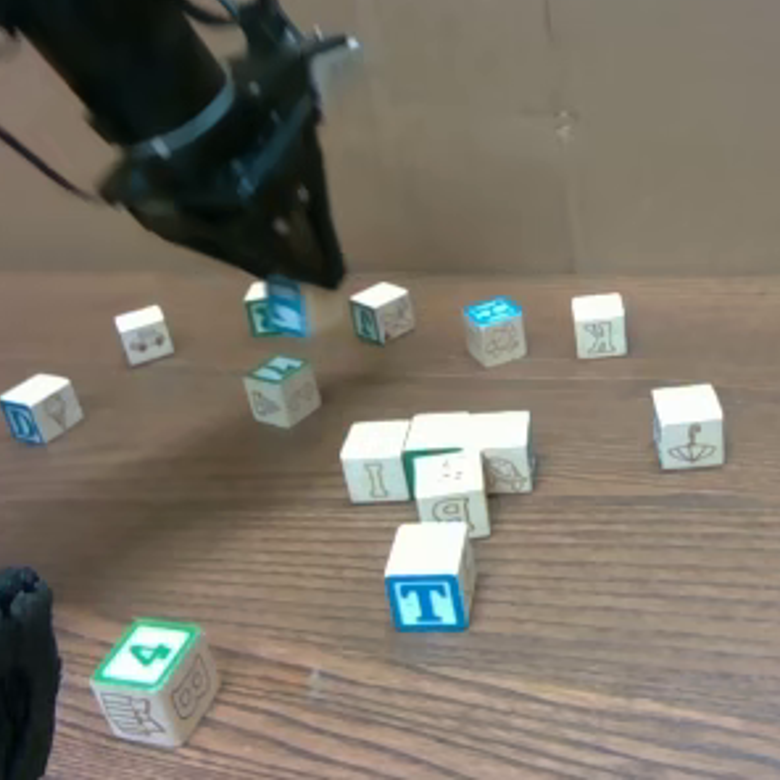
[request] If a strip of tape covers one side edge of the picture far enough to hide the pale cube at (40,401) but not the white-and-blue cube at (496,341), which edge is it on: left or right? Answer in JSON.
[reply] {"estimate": "left"}
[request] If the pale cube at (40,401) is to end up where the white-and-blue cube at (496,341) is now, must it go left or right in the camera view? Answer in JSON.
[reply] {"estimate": "right"}
